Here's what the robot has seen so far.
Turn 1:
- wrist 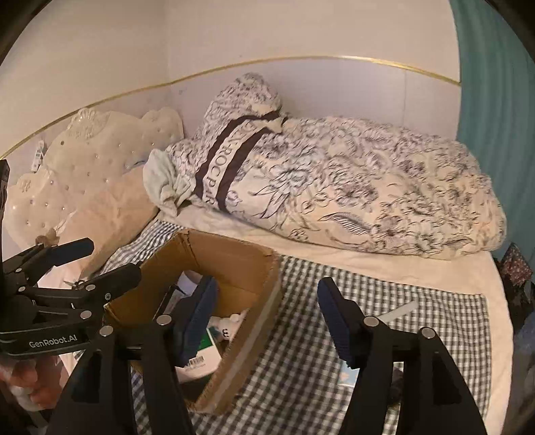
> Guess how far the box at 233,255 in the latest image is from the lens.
I'd say 391 mm.
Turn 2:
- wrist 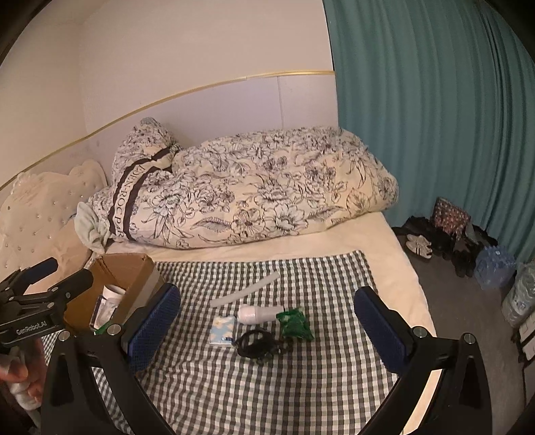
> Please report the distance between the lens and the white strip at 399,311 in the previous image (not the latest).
The white strip at 399,311 in the previous image (not the latest) sits about 347 mm away.
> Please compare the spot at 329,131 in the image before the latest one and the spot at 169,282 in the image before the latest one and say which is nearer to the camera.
The spot at 169,282 in the image before the latest one is nearer the lens.
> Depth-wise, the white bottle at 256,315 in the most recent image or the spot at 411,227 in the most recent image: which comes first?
The white bottle at 256,315 in the most recent image, by the look of it.
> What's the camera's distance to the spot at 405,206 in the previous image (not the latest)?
Roughly 467 mm from the viewpoint.
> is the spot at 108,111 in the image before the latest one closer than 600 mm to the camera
no
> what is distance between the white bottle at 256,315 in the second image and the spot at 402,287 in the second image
It comes to 354 mm.
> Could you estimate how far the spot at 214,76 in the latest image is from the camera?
Its depth is about 1039 mm.
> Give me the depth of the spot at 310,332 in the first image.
About 356 mm from the camera.
